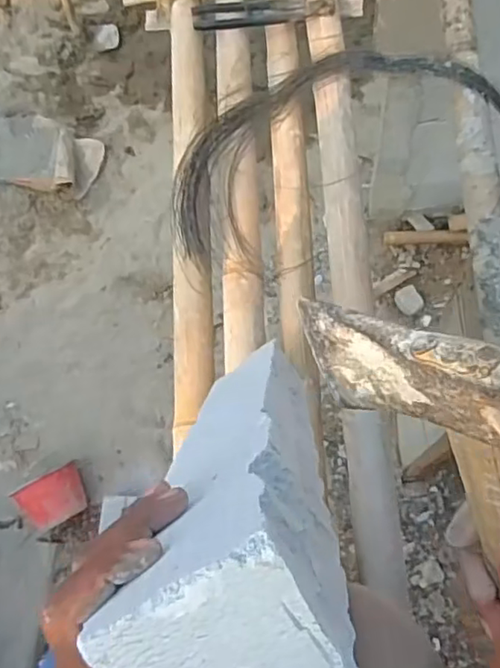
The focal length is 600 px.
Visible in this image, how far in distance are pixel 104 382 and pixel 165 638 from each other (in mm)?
2581

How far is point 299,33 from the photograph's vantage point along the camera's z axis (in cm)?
104.8

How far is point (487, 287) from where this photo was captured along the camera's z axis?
0.82 metres

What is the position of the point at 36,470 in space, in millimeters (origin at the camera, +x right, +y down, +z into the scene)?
(-931, 609, 2775)

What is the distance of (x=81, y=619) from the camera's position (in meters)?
0.24

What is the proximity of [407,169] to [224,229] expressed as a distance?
1.90 metres

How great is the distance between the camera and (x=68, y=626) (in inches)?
9.63

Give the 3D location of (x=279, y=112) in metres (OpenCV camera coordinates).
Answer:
(0.056, -0.366, 0.987)

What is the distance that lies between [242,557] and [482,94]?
0.94 m

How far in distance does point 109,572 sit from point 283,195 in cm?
76.8

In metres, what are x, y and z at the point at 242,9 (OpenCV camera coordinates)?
(-0.005, -0.576, 1.064)

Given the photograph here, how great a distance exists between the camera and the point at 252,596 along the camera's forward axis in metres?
0.22

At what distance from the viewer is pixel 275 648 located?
0.23 metres

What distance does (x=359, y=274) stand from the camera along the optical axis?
33.76 inches

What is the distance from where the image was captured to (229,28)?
3.459 feet

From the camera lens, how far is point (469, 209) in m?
0.91
